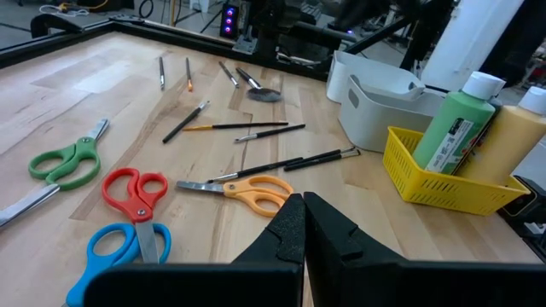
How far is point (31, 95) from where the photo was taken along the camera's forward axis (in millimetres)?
357

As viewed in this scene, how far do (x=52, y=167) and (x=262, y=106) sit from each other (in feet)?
1.043

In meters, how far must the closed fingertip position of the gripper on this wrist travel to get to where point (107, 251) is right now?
0.179

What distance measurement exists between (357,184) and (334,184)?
34 millimetres

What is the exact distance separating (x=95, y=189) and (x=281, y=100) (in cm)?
36.7

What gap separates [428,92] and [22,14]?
461.3cm

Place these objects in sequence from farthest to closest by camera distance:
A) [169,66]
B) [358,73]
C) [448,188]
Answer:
[358,73], [169,66], [448,188]

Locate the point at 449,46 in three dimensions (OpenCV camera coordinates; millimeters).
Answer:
(1524, -965, 2402)

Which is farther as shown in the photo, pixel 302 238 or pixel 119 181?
pixel 119 181

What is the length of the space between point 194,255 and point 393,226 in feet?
0.713

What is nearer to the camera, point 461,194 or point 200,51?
point 461,194

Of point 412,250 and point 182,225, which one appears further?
point 412,250

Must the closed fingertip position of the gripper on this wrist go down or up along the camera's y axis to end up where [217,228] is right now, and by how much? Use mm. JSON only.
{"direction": "down", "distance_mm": 47}

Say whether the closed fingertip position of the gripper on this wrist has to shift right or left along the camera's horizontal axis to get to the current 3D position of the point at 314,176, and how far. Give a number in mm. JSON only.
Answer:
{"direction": "right", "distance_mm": 40}

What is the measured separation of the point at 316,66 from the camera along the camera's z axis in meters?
0.730

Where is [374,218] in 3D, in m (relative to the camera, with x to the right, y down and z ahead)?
(0.112, 0.071, 0.314)

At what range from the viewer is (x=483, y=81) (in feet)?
0.947

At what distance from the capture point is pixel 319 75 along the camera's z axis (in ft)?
2.336

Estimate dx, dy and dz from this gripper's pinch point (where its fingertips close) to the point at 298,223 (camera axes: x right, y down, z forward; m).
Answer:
(-0.004, 0.000, -0.033)

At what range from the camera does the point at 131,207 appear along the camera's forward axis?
235 mm

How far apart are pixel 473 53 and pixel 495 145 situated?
2.672m

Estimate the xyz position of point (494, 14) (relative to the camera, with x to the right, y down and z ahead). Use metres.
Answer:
(1.765, -1.149, 2.207)

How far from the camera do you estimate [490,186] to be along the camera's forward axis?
0.321 m

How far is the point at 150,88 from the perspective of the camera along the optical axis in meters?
0.455

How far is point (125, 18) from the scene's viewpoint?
696 mm

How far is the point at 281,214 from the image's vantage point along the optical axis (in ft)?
0.276

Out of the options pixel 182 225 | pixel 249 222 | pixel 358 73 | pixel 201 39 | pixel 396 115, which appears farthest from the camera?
pixel 201 39
